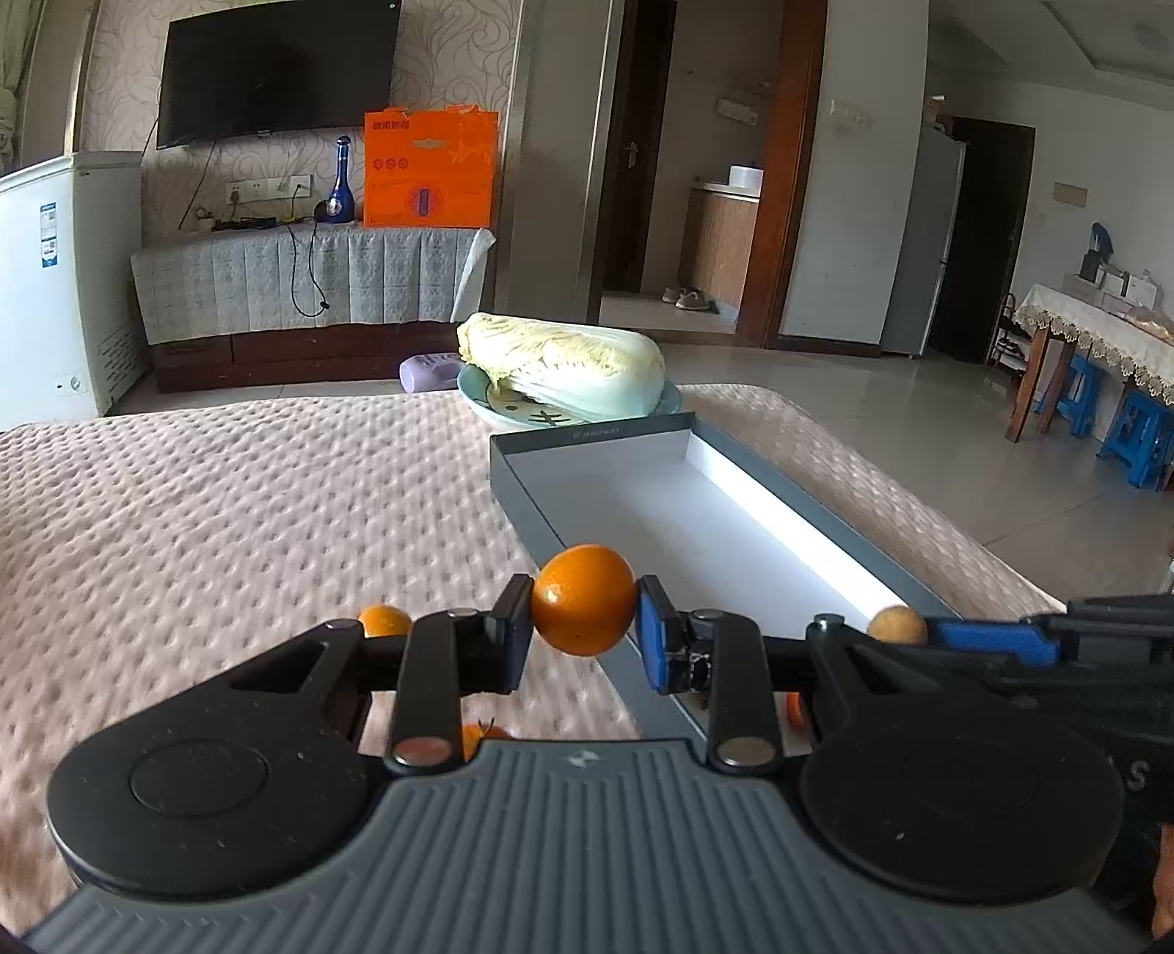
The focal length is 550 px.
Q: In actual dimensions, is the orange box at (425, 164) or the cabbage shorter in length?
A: the cabbage
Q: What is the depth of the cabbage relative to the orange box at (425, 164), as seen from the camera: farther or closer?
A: closer
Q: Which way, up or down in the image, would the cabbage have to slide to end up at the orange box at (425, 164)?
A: up
